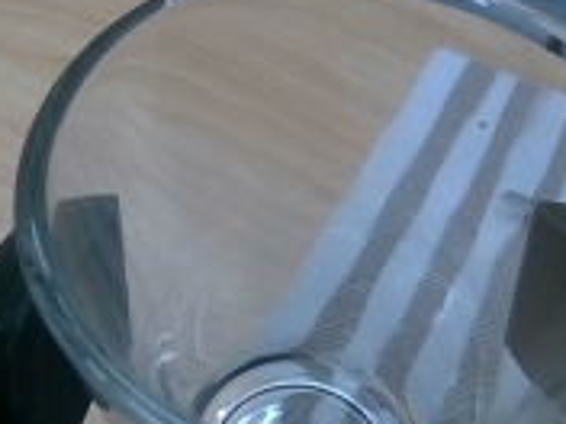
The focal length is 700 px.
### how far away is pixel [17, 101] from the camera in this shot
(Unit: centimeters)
27.7 centimeters.

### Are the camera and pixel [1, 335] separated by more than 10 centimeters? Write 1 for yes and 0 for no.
0

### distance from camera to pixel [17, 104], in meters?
0.276 meters.

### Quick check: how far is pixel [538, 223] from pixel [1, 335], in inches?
2.8 inches.

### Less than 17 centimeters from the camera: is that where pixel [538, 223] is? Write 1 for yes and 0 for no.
1

